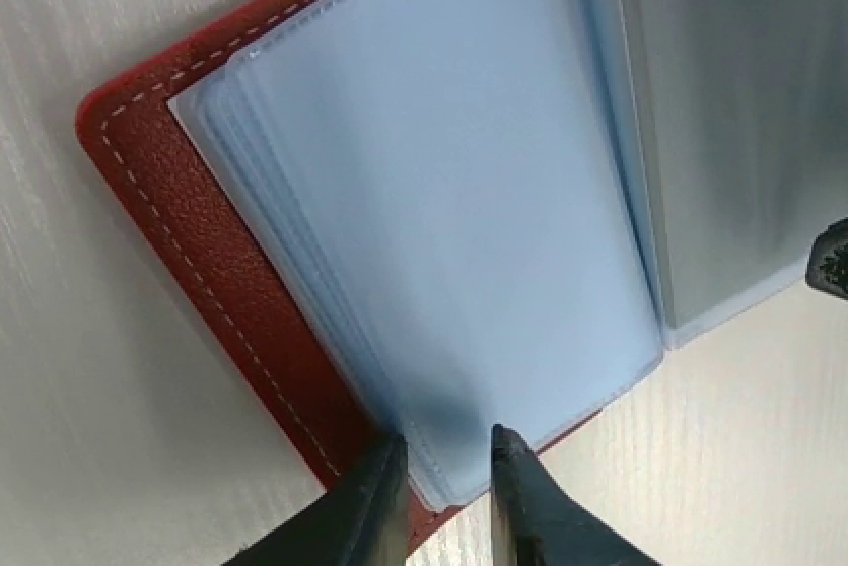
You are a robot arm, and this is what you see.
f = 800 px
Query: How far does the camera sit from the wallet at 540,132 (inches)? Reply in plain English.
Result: Roughly 5 in.
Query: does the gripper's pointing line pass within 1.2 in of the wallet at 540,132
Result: no
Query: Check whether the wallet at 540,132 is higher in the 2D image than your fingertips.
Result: Yes.
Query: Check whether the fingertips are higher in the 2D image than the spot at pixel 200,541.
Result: Yes.
